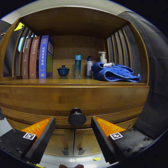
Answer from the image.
Q1. How distant is the folded blue towel seen at (x=113, y=72) from the surface at (x=123, y=108)?
A: 0.130 meters
B: 0.087 meters
A1. A: 0.130 meters

Q2. Which is farther out, the small dark blue lidded cup seen at (x=63, y=70) or the surface at (x=27, y=93)?
A: the small dark blue lidded cup seen at (x=63, y=70)
B: the surface at (x=27, y=93)
A2. A: the small dark blue lidded cup seen at (x=63, y=70)

Q3. What is the distance between the camera and the folded blue towel seen at (x=113, y=72)?
A: 0.729 meters
B: 0.233 meters
C: 0.412 meters
A3. B: 0.233 meters

Q4. How far back from the lens is the surface at (x=123, y=108)?
A: 0.049 meters
B: 0.199 meters
C: 0.125 meters
D: 0.079 meters
A4. B: 0.199 meters

Q5. Give an estimate of the distance between the surface at (x=118, y=108) and the blue bottle seen at (x=77, y=65).
A: 0.326 meters
B: 0.691 meters
A5. A: 0.326 meters

